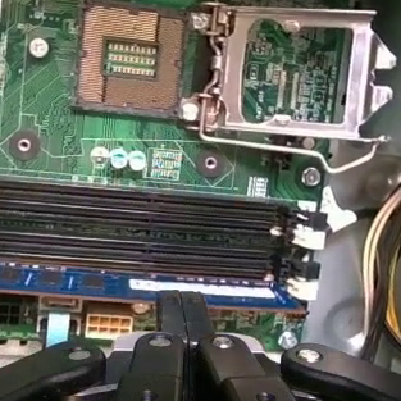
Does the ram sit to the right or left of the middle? Left.
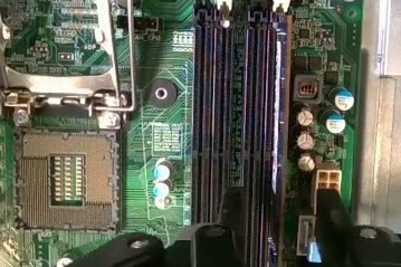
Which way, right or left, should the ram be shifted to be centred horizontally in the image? Left.
